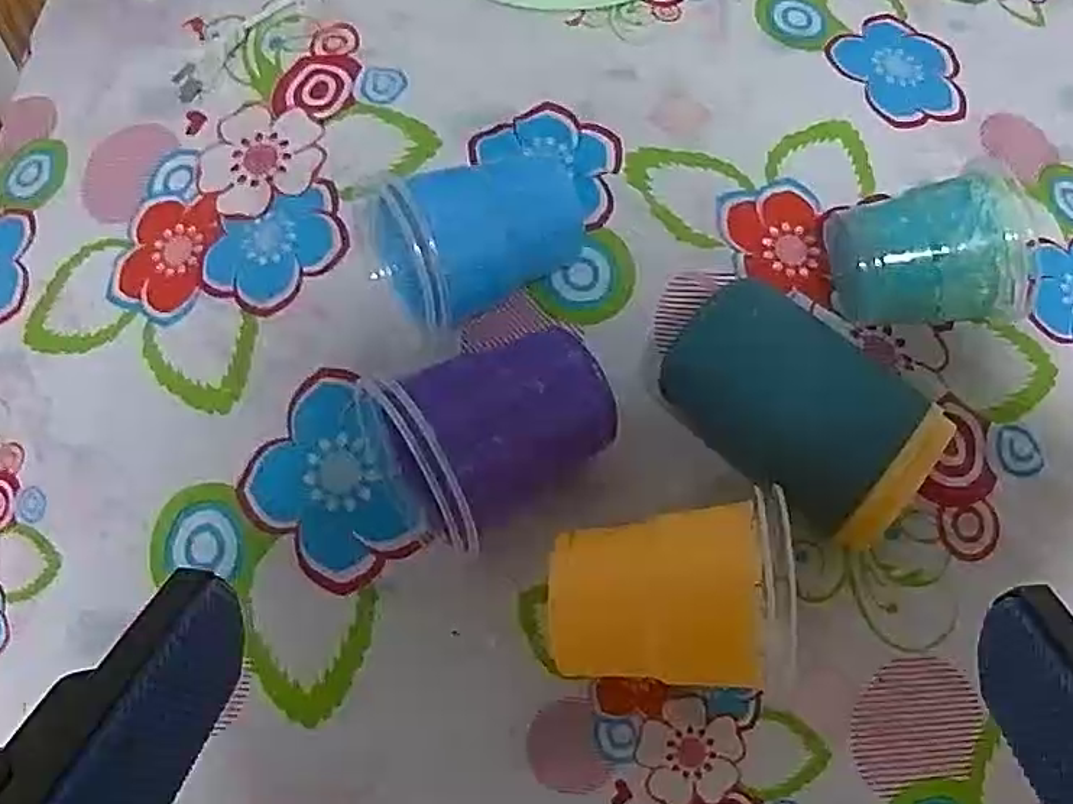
How wide do my fingers need to spread to hold the purple cup at (479, 434), in inches? -> 2.3 inches
What's your best estimate of how long the purple cup at (479, 434) is, in inches? -> 3.4 inches
Quick one: the purple cup at (479, 434) or the blue cup at (463, 237), which is farther out from the camera? -> the blue cup
